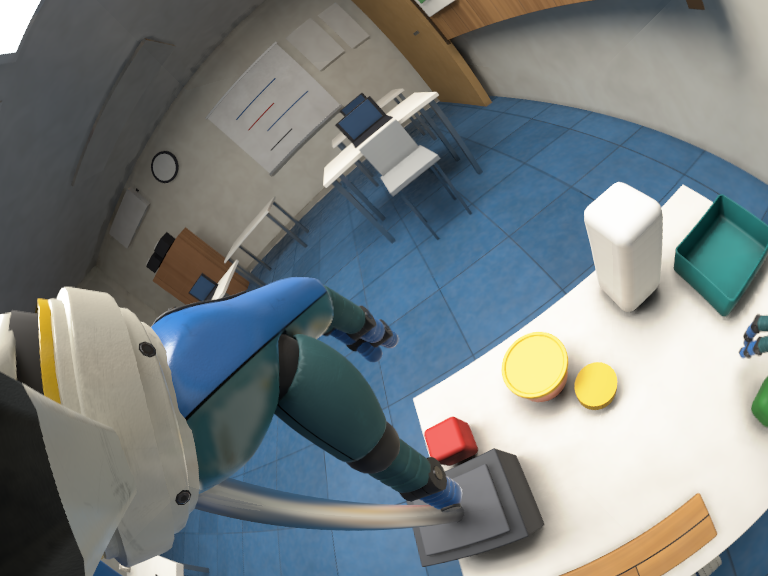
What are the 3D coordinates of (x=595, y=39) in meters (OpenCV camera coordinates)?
(1.269, -1.492, 0.955)

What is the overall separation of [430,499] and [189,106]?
5480 millimetres

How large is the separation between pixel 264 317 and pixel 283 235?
211.59 inches

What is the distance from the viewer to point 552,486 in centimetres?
28.6

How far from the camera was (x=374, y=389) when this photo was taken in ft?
4.999

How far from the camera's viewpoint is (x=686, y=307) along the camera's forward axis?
269 mm

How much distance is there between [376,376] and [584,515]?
1390mm

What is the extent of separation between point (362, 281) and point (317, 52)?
3.732m

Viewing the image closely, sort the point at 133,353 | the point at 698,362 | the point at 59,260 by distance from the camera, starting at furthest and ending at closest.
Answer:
the point at 59,260 → the point at 698,362 → the point at 133,353

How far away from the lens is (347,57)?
137.26 inches

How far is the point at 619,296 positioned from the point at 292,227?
513.8 centimetres

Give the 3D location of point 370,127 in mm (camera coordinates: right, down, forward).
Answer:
(-107, -1269, 2070)

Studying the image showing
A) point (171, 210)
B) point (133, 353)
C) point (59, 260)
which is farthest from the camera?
point (171, 210)

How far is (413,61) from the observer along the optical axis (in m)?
3.347

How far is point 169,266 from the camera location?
412.4 centimetres

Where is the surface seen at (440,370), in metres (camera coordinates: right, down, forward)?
(0.266, 0.389, 1.323)

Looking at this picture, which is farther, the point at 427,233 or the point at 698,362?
the point at 427,233

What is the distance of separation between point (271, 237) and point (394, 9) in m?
4.250

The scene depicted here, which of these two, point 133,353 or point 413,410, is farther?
point 413,410

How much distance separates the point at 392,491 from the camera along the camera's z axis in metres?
1.075

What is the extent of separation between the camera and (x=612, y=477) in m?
0.237

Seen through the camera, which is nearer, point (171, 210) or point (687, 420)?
point (687, 420)

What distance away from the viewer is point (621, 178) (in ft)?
3.730
